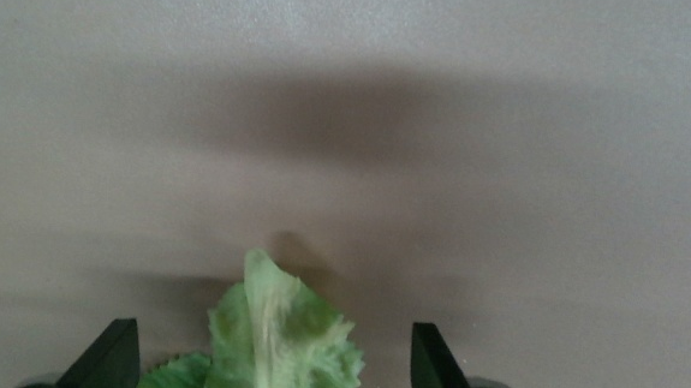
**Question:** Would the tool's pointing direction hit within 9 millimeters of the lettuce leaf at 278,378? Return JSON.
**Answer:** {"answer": false}

